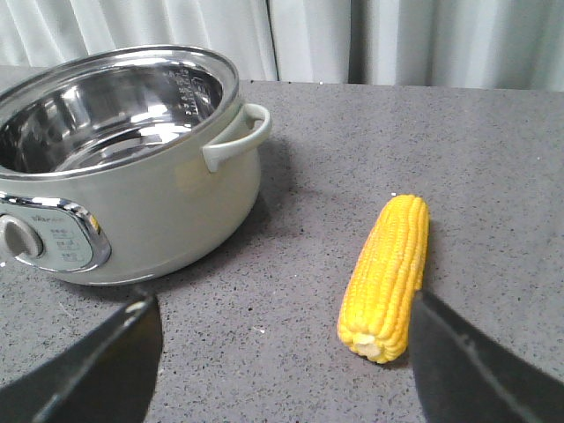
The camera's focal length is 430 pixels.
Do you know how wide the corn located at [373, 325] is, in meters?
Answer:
0.049
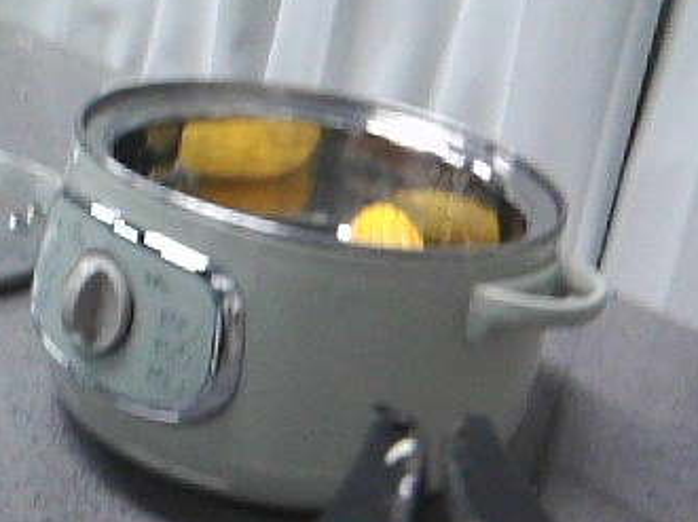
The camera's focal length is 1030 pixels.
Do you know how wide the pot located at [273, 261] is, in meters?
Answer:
0.223
